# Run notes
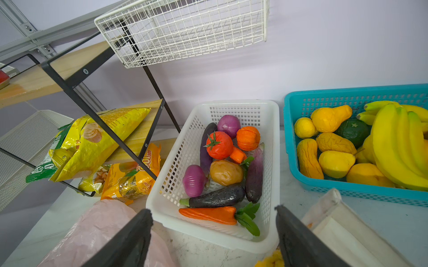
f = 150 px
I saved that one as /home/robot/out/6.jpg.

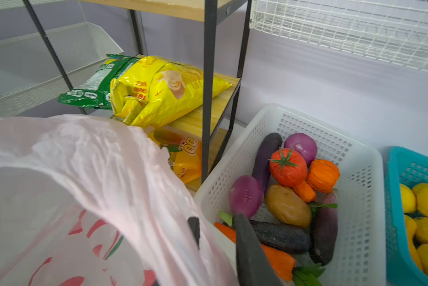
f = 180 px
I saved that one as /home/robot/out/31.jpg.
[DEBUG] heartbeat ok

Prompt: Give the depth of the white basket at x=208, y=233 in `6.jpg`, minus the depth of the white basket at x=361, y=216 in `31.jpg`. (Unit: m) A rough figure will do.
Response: -0.05

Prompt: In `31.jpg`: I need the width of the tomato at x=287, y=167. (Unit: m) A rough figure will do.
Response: 0.07

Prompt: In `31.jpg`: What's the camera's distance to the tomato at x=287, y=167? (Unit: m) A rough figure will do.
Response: 0.36

